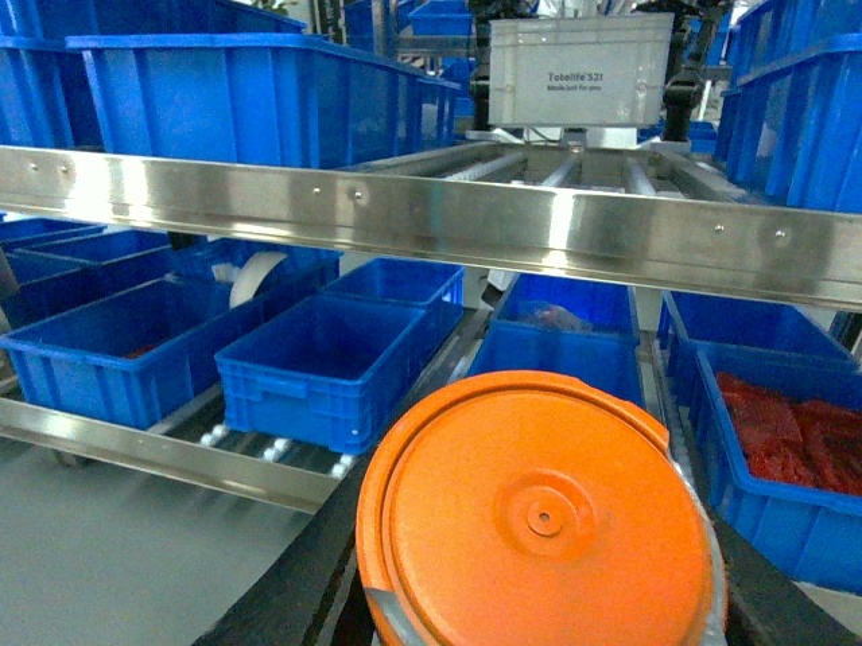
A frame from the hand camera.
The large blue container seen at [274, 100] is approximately 154 mm in width.
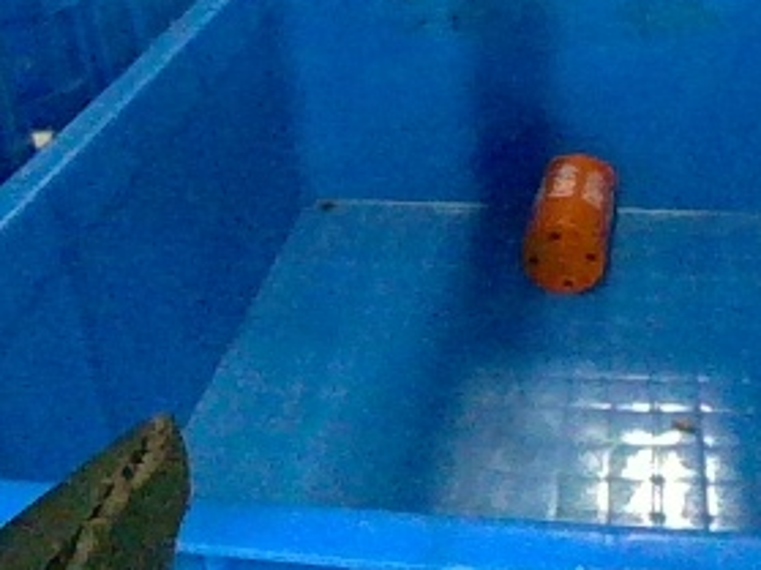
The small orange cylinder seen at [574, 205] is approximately 43 mm in width.
